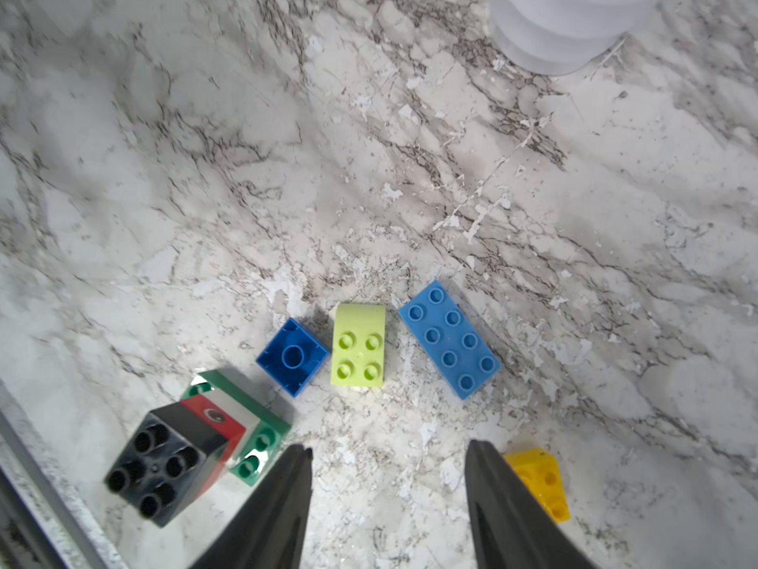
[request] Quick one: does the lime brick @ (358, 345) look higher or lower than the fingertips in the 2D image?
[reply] Higher
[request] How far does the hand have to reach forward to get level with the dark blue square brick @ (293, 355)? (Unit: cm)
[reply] 9.4
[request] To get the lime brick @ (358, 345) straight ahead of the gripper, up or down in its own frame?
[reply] down
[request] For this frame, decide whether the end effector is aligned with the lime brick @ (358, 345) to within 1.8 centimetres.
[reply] No
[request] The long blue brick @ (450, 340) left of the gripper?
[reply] No
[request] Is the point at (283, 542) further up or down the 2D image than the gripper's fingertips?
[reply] Down
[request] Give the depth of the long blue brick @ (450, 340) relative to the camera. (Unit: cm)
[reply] 19.4
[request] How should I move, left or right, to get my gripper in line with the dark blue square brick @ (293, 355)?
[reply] left
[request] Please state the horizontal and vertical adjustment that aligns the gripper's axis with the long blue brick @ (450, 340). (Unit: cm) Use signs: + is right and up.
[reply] 4.1, -2.8
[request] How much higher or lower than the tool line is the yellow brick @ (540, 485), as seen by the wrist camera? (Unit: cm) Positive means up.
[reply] -9.1
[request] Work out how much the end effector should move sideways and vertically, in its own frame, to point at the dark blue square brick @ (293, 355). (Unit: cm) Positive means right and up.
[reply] -5.5, -3.7
